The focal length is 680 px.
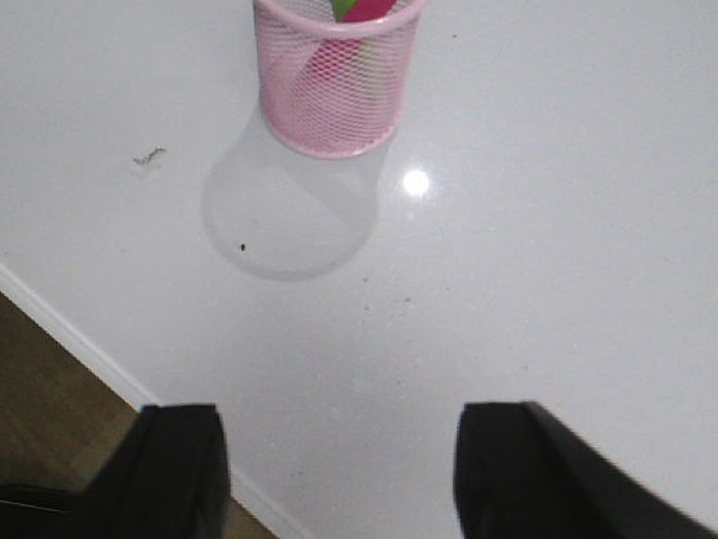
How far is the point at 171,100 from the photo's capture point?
1.263 ft

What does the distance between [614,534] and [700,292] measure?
31.8 cm

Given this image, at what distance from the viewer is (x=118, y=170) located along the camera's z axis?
363mm

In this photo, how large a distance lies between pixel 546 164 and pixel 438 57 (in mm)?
92

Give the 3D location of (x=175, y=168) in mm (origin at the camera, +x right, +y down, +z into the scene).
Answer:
(-99, -55, 366)

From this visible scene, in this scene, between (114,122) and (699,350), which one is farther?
(114,122)

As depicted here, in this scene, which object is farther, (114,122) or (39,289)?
(114,122)

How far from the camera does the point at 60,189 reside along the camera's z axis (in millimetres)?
355

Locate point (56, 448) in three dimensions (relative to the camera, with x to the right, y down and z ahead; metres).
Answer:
(-0.444, 0.261, 0.987)

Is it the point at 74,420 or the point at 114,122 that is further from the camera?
the point at 74,420

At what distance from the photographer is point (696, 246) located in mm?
373

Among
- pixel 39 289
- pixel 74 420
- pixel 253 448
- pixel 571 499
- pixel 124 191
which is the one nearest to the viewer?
pixel 571 499

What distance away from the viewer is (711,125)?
1.338ft

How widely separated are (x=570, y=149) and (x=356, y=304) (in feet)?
0.51

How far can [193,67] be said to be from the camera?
0.40 m

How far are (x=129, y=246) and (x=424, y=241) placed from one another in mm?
152

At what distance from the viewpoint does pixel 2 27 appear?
39.6cm

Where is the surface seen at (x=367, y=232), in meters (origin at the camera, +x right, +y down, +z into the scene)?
(0.004, -0.019, 0.360)

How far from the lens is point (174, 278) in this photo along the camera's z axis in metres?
0.34

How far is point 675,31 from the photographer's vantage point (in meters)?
0.44

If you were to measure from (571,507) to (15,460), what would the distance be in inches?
41.65

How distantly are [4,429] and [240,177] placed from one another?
2.709ft

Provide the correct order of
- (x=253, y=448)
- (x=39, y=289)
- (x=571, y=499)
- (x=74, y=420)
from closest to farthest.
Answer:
(x=571, y=499)
(x=253, y=448)
(x=39, y=289)
(x=74, y=420)
